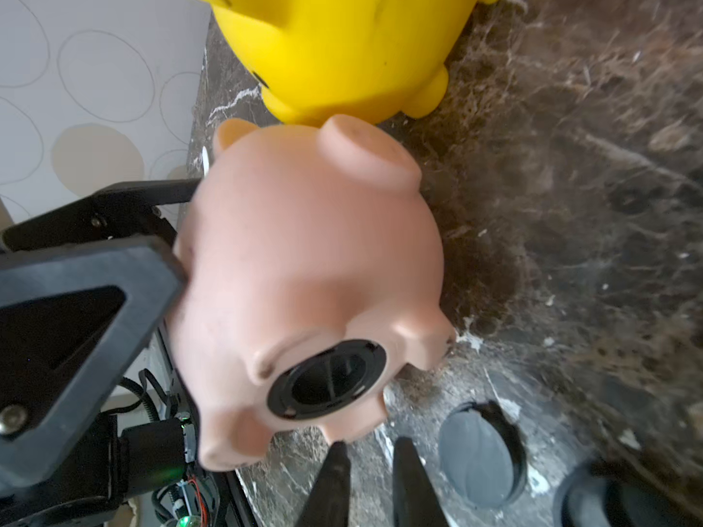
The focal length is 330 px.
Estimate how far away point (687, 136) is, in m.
0.09
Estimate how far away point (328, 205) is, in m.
0.09
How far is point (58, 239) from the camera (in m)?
0.14
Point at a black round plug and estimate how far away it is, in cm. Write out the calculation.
Location: (475, 460)
Edges: (441, 467), (521, 444)
Apparent size = sqrt((521 - 441)^2 + (467 - 444)^2) = 83 px
Actual size ≈ 3.5 cm
Distance from the camera = focal length * actual size / apparent size = 330 * 3.5 / 83 = 13.9 cm
